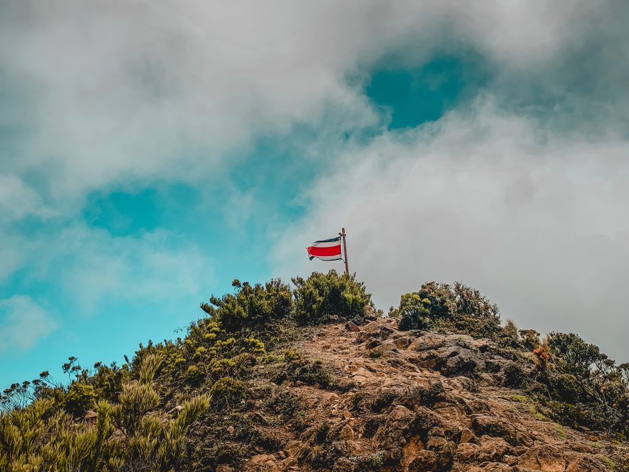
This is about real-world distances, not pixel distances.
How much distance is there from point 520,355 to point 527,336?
2.35 m

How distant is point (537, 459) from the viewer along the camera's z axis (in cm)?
706

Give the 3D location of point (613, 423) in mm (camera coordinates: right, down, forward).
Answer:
(7622, 4824, 10112)

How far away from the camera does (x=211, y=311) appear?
19.0m

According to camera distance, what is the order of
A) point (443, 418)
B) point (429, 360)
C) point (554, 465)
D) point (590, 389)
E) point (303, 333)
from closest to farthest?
point (554, 465) → point (443, 418) → point (590, 389) → point (429, 360) → point (303, 333)

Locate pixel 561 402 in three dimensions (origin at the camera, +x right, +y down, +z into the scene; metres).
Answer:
(7.03, 4.80, 11.31)

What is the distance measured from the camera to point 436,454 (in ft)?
24.9

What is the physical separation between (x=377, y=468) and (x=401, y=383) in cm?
325

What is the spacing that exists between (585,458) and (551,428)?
2760 mm

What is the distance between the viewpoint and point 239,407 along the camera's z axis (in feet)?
36.0

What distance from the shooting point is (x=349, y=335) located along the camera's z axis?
17.3 metres

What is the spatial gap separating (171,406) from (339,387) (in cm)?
486

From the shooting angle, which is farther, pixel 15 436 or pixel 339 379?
pixel 339 379

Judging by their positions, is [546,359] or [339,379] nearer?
[339,379]

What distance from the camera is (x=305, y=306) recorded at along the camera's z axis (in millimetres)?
20145

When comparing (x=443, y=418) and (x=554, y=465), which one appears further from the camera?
(x=443, y=418)

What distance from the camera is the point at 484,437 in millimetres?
8104

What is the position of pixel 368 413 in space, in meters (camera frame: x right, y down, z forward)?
(1.28, 4.21, 9.45)

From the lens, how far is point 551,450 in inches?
284

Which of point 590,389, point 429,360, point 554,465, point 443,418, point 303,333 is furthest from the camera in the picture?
point 303,333

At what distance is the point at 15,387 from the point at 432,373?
1389 cm

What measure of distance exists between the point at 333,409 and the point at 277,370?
3.47 m

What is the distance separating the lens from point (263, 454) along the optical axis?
9.14m
